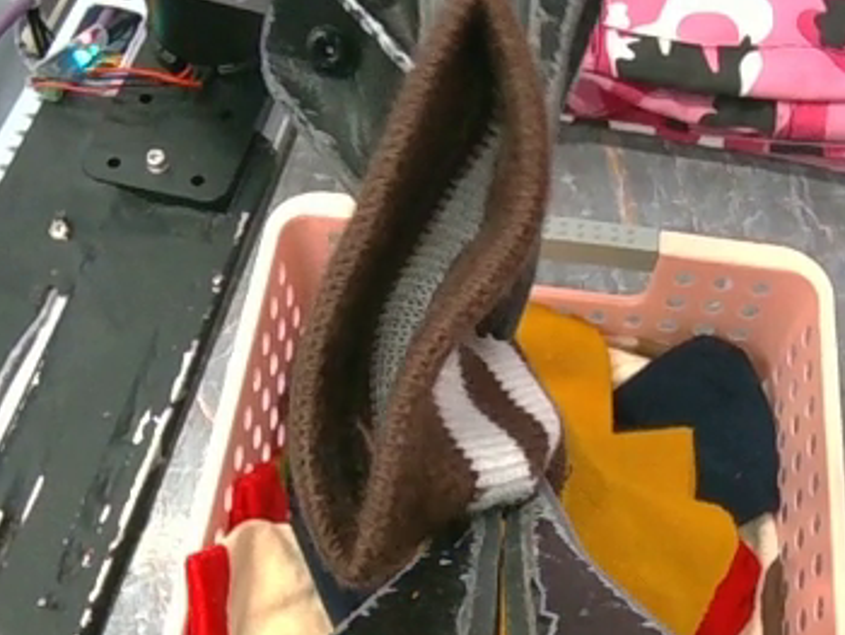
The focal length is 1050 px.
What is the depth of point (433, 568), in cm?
10.5
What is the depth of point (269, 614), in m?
0.343
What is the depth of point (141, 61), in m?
0.504
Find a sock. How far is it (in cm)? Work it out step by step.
Pixel: (696, 389)
Edges: (648, 365), (779, 473)
Apparent size = sqrt((779 - 648)**2 + (473 - 365)**2) = 170 px
Real size ~ 6.5 cm
Depth = focal length * real size / apparent size = 1050 * 6.5 / 170 = 40.1 cm
